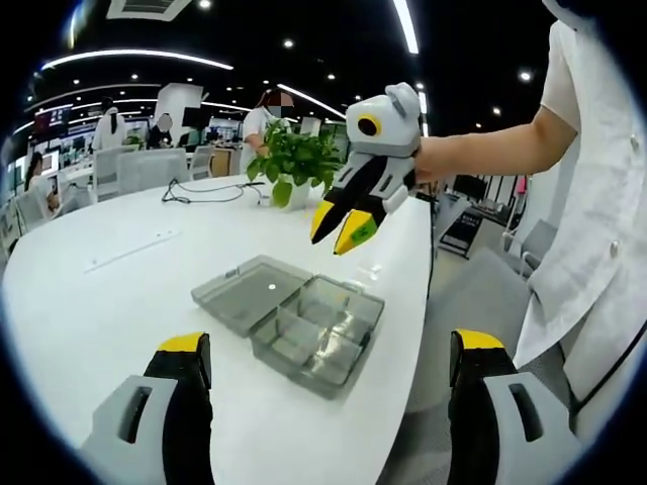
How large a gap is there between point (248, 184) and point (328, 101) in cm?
487.9

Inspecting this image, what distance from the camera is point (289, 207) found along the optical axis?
0.74 metres

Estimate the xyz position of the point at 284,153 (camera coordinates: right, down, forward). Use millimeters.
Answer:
(-147, -296, 665)

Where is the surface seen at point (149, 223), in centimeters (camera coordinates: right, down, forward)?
(-51.4, -5.0, 45.0)

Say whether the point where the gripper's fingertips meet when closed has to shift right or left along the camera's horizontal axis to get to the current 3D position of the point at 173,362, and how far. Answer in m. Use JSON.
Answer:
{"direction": "left", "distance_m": 0.066}

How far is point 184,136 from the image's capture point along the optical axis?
2766 millimetres

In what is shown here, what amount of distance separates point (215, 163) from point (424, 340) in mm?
4880

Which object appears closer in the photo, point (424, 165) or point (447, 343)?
point (424, 165)

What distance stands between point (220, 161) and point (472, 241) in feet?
16.43

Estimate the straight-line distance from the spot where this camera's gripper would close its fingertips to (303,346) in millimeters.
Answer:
160

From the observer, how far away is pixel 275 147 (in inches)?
26.89

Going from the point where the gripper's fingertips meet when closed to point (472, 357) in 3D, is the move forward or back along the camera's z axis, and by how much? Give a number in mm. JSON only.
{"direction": "back", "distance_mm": 48}

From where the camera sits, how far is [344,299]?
0.32 metres

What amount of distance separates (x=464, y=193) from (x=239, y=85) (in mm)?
5512

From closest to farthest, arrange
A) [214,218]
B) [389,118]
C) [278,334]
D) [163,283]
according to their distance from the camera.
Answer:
[389,118] → [278,334] → [163,283] → [214,218]

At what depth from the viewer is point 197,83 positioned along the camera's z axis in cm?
341.6

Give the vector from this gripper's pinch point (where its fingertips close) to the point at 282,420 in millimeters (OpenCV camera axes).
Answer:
(-49, 121, 37)

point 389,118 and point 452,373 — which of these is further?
point 389,118

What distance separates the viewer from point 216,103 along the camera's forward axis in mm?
4160

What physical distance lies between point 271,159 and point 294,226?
261 millimetres

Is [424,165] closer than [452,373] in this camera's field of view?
No

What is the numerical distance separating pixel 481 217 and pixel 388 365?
9.852 ft

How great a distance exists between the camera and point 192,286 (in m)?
0.30

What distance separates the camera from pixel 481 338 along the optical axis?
79mm

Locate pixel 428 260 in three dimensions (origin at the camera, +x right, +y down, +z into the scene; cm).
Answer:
(29.3, 5.6, 57.7)

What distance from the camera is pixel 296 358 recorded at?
23.1 centimetres

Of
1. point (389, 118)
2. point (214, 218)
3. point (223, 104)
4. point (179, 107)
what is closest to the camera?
point (389, 118)
